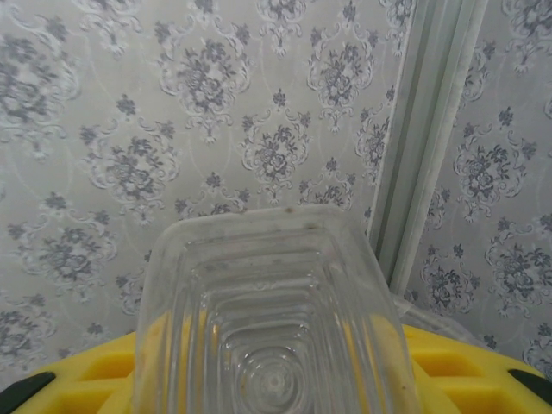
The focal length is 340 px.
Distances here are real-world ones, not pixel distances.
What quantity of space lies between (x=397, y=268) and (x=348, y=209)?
10.0cm

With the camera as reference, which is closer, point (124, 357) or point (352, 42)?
point (124, 357)

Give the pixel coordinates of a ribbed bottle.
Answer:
(276, 320)

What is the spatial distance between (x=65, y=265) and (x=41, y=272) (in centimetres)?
1.6

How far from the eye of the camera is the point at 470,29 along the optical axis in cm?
27.4

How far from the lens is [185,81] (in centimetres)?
24.0

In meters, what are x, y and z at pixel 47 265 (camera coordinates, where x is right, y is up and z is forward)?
(-0.178, -0.045, 0.258)

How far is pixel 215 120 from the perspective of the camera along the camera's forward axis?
0.261 metres

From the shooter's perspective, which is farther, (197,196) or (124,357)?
(197,196)

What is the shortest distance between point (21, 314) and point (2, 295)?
23mm

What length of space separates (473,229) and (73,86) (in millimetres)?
338

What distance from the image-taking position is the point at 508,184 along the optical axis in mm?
270

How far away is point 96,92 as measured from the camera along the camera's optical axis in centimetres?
22.1

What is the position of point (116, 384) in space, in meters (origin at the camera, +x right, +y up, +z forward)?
(-0.029, -0.032, 0.060)

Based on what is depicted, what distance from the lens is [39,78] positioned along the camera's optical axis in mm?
205

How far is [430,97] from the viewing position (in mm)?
300

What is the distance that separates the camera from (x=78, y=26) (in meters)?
0.201

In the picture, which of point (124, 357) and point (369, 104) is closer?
point (124, 357)
